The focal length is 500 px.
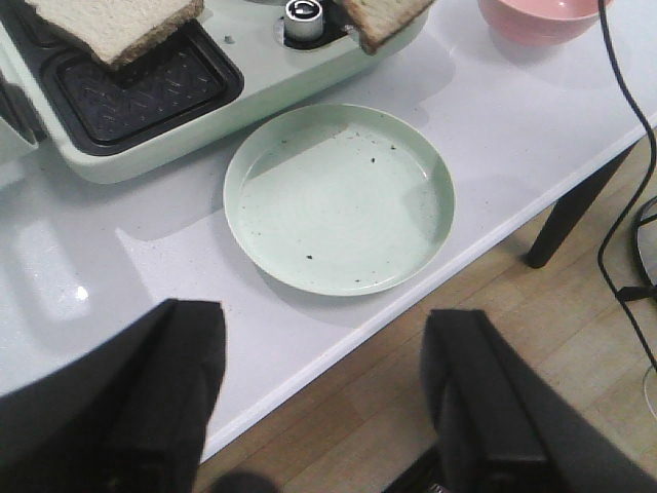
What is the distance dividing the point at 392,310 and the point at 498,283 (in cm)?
93.3

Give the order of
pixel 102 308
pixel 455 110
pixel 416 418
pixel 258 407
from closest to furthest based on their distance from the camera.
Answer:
pixel 258 407
pixel 102 308
pixel 455 110
pixel 416 418

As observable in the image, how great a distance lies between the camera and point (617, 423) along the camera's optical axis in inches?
42.11

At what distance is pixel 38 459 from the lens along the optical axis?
0.062 m

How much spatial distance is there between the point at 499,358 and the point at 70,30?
1.374 ft

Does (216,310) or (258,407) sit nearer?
(216,310)

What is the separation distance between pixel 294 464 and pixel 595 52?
0.915m

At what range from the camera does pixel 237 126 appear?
1.357 feet

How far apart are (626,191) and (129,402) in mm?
1545

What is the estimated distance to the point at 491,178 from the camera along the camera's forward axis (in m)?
0.436

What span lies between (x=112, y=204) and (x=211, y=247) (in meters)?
0.091

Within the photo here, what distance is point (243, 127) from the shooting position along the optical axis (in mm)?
426

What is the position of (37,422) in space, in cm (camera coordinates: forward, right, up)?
(6.8, -3.9, -2.7)

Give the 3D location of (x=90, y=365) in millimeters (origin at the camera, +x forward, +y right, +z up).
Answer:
(82, -39, -23)

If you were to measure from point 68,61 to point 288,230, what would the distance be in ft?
0.724

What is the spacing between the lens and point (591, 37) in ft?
1.767

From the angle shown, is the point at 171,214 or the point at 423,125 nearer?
the point at 171,214

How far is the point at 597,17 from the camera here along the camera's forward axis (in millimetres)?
476

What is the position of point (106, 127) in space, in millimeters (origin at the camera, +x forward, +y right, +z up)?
(374, -164, 71)

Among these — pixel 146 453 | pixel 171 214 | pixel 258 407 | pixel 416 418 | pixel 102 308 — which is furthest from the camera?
pixel 416 418

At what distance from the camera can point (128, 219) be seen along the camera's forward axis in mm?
402

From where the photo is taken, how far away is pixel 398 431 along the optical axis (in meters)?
1.078

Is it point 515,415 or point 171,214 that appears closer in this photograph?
point 515,415
